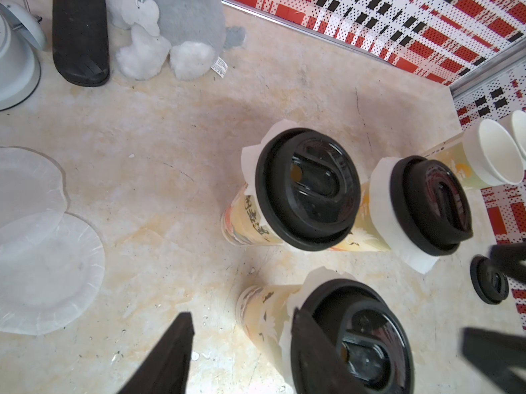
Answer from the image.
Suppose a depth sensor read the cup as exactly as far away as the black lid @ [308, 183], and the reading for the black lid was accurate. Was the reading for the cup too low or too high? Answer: too low
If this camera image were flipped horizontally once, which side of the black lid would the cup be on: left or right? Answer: left
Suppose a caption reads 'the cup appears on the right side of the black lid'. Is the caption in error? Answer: no
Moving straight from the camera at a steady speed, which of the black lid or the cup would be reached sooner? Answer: the black lid
